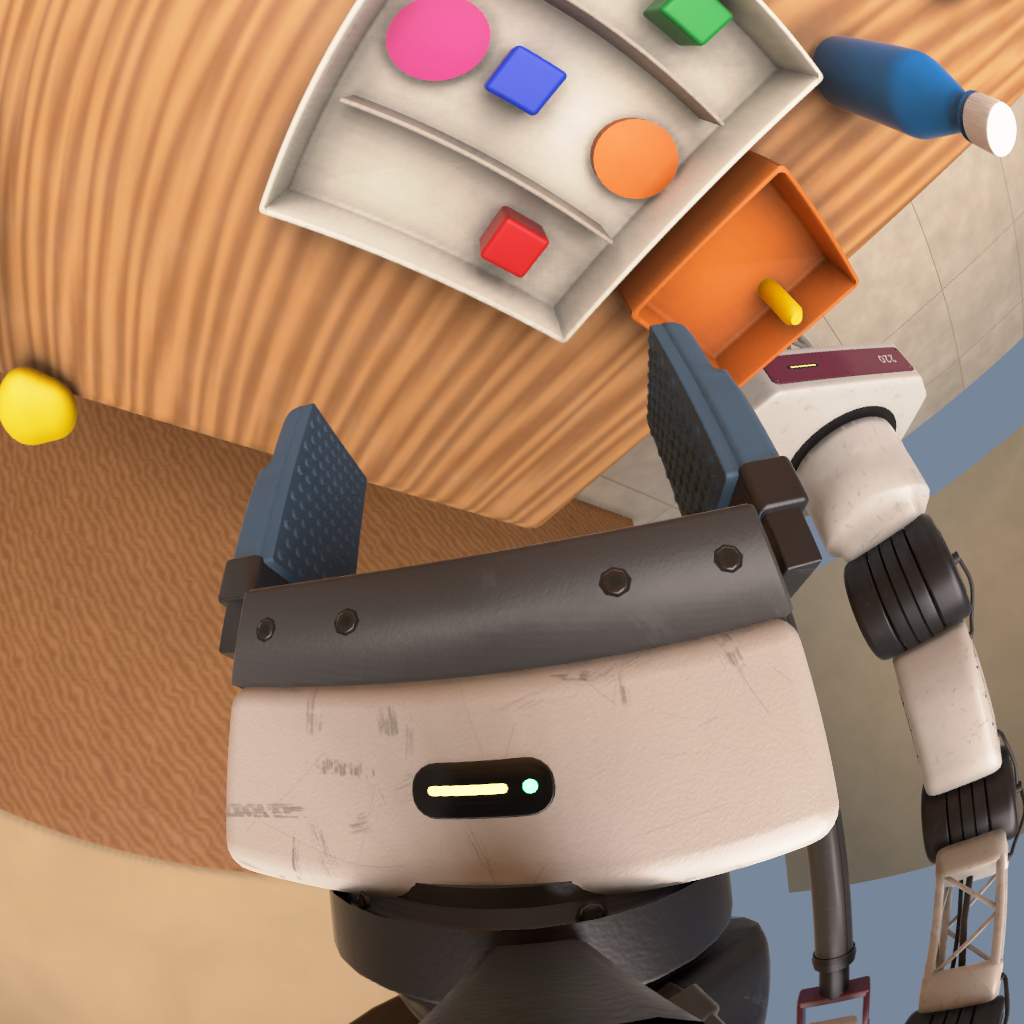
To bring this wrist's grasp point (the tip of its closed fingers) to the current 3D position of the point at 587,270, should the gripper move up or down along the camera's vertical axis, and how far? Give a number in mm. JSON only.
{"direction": "up", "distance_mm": 127}

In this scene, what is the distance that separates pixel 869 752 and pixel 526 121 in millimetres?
3594

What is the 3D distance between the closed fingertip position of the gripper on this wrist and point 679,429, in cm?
5.5

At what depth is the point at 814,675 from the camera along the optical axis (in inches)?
103.25

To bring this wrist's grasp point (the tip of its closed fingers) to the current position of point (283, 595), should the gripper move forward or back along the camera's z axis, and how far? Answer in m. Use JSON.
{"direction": "back", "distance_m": 0.054}

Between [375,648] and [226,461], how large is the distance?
3.962 ft

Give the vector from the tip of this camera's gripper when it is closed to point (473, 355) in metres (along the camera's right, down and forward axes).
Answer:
(-0.022, -0.087, 0.193)

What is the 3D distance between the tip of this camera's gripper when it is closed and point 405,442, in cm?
27.9

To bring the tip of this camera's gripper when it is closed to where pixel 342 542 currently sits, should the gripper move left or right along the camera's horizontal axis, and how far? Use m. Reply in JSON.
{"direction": "left", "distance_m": 0.042}

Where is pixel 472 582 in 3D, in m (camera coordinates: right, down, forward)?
(-0.006, 0.011, 0.068)

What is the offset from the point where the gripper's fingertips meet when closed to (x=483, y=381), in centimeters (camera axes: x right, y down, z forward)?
(-1.6, -7.3, 21.5)

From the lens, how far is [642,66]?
0.14 metres

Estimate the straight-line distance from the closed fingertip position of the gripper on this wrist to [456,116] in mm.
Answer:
190

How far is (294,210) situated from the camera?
0.593ft

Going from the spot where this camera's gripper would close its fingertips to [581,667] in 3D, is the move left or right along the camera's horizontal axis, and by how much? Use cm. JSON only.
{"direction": "right", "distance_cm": 1.6}

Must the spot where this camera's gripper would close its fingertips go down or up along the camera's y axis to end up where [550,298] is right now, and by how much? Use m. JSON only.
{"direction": "up", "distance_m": 0.115}

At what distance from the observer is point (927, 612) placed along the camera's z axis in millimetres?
354

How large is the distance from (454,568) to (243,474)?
1.19 m

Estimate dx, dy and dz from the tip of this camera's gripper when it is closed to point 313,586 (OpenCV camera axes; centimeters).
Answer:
(-2.8, 4.4, -5.4)

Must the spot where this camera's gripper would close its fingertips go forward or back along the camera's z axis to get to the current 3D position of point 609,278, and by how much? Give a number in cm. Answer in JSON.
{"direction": "forward", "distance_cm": 10.8}
